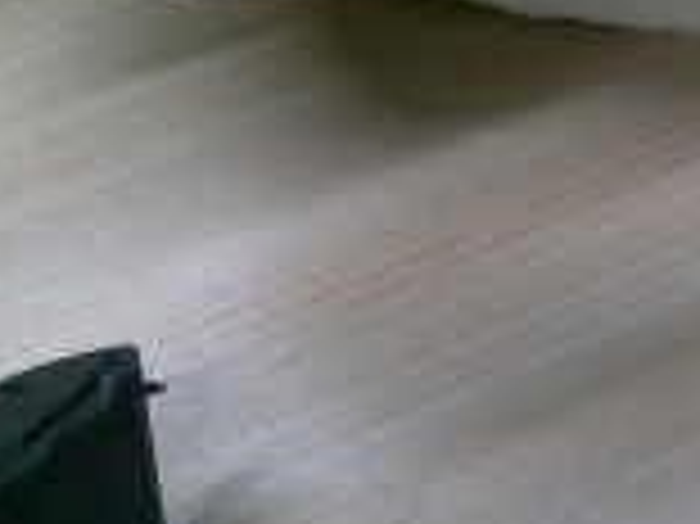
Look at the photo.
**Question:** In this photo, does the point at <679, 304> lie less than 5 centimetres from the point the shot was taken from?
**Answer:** No.

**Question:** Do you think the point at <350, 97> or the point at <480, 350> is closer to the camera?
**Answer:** The point at <480, 350>.

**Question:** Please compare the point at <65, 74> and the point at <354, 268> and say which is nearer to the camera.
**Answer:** The point at <354, 268>.

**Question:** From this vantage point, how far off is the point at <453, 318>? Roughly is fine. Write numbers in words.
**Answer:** Eleven centimetres.

